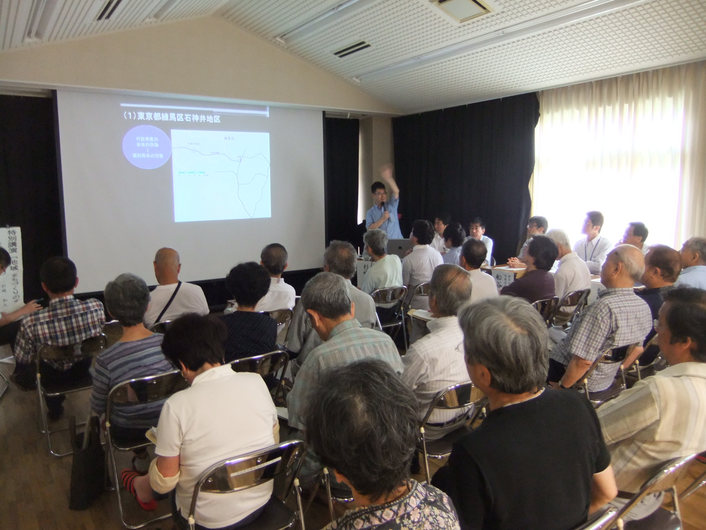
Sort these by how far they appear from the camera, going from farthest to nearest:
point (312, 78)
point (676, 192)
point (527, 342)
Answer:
point (312, 78) → point (676, 192) → point (527, 342)

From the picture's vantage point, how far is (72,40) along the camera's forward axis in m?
4.57

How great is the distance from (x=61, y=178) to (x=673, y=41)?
5.87 m

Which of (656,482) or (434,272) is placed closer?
(656,482)

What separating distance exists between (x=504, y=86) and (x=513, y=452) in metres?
5.54

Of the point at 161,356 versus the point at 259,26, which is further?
the point at 259,26

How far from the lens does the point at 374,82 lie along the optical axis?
631 centimetres

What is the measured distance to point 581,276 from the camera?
12.7ft

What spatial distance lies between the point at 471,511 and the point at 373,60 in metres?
5.48

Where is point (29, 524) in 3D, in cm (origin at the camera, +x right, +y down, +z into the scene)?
(-149, 120, 222)

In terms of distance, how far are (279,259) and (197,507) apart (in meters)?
2.04

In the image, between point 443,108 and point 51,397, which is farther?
point 443,108

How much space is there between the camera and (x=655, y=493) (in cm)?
158

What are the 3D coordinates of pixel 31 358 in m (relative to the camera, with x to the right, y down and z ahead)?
(-1.90, 0.55, 2.84)

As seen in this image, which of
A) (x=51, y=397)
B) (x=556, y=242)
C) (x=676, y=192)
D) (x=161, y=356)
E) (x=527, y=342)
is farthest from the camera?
(x=676, y=192)

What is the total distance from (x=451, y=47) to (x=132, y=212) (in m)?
3.88

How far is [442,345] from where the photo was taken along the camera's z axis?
200cm

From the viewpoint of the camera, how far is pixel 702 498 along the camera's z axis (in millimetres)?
2393

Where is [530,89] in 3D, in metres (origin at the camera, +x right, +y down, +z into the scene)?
(2.14, -2.11, 5.79)

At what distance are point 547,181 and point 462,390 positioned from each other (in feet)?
15.6

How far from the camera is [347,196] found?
7.63 meters

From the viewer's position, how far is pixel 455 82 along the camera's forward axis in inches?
230

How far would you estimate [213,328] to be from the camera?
166 cm
